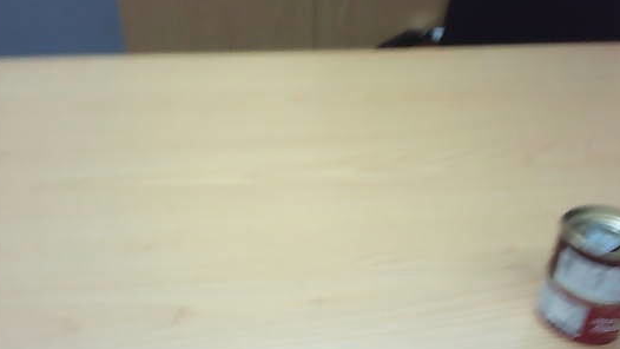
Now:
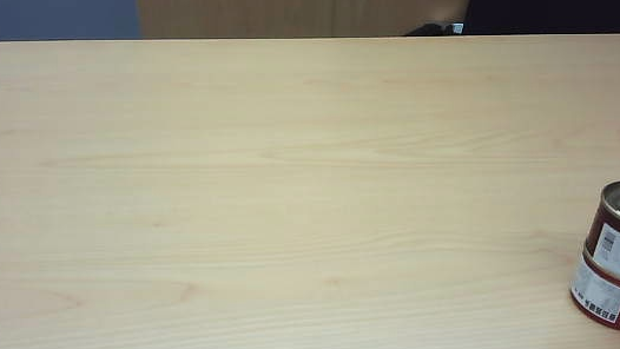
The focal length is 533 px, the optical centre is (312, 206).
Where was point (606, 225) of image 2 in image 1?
[567, 248]
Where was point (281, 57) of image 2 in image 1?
[265, 72]
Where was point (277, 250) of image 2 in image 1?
[264, 271]
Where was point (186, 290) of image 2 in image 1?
[178, 313]
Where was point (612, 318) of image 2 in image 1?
[574, 333]
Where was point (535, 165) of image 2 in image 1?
[508, 181]
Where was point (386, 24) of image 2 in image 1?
[367, 31]
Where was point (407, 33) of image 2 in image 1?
[387, 41]
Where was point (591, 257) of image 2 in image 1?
[552, 279]
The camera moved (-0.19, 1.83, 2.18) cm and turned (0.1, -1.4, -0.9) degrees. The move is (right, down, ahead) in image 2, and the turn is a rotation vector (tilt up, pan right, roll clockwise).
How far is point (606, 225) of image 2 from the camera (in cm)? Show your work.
Same point in image 1: (567, 248)
Lens distortion: small
With the camera's turn undone = (567, 248) rotated by (-0.1, 1.4, 0.9) degrees = (583, 254)
Shift in y = 254 − 225 = 29 px
Pixels from centre = 254 − 206 = 48 px
Depth = (focal length × move down − pixels from centre × move ahead) ÷ shift = (533 × 1.83 − 48 × 2.18) ÷ 29 = (975.39 − 104.64) ÷ 29 = 870.75 ÷ 29 = 30.0 cm
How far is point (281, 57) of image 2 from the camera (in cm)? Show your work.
Same point in image 1: (265, 72)
Lens distortion: small
With the camera's turn undone = (265, 72) rotated by (-0.1, 1.4, 0.9) degrees = (280, 73)
Shift in y = 73 − 57 = 16 px
Pixels from centre = 73 − 206 = -133 px
Depth = (focal length × move down − pixels from centre × move ahead) ÷ shift = (533 × 1.83 − (-133) × 2.18) ÷ 16 = (975.39 − (-289.94)) ÷ 16 = 1265.33 ÷ 16 = 79.1 cm
